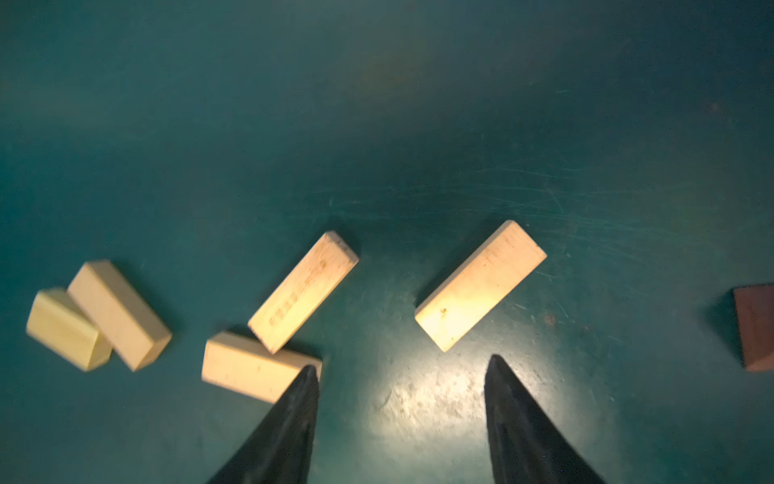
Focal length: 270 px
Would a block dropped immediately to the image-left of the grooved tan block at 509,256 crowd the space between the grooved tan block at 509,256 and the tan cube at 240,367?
yes

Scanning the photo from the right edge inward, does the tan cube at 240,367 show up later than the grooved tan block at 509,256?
yes

